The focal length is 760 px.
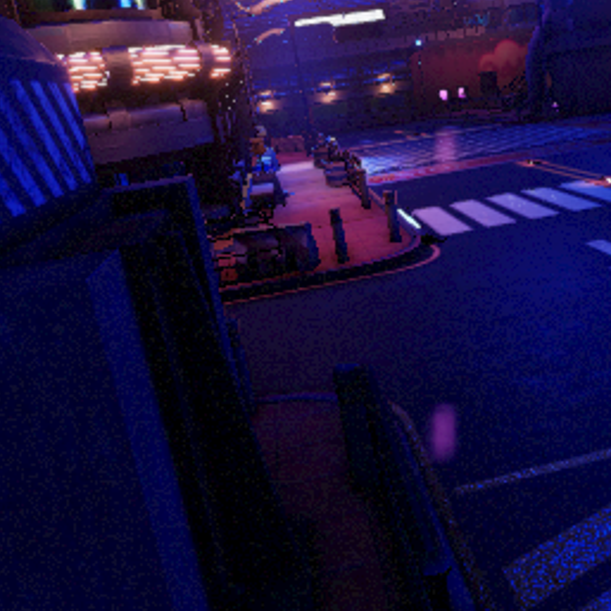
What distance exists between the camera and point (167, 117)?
752 inches

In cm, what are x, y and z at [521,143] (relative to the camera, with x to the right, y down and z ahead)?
(947, -707, 3172)

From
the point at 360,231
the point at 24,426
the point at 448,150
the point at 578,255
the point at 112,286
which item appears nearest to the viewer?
the point at 24,426

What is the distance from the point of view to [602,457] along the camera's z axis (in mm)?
6362

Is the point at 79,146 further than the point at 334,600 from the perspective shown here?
Yes

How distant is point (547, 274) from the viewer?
473 inches

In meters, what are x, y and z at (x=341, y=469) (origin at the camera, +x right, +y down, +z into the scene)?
(0.36, 1.44, 6.85)

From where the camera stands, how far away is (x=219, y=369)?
500cm

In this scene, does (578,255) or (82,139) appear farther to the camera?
(578,255)

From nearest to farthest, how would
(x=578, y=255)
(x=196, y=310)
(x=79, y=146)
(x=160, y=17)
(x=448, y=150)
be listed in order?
(x=196, y=310)
(x=79, y=146)
(x=578, y=255)
(x=160, y=17)
(x=448, y=150)

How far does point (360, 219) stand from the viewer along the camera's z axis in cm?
1906

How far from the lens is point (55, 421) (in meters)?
2.99

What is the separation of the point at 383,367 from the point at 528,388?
208 cm

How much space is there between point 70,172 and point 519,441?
445 cm

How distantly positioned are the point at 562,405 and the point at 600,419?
520 mm

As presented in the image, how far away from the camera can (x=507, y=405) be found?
25.4 feet

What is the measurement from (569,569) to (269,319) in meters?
8.02

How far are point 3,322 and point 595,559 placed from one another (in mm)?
4172

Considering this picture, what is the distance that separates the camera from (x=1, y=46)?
4679 millimetres

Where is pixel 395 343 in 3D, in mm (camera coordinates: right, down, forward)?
(1274, 503, 10297)

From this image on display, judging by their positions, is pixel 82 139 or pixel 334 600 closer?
pixel 334 600

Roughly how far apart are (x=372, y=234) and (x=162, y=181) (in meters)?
10.9

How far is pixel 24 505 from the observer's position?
3.07 meters
